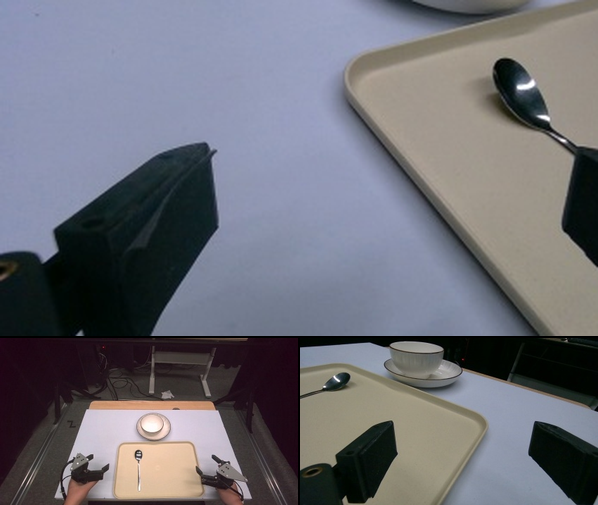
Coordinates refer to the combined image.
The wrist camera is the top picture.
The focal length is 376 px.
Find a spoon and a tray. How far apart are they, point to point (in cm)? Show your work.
Spoon: pixel (519, 94), depth ≈ 23.3 cm
Tray: pixel (434, 133), depth ≈ 21.8 cm
Difference across the image ≈ 6.2 cm
Depth difference = 23.3 − 21.8 = 1.5 cm
Total distance = √(difference across the image² + depth difference²) = √(6.2² + 1.5²) = 6.4 cm
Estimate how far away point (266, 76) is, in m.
0.240
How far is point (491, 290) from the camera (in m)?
0.160
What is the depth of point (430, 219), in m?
0.181
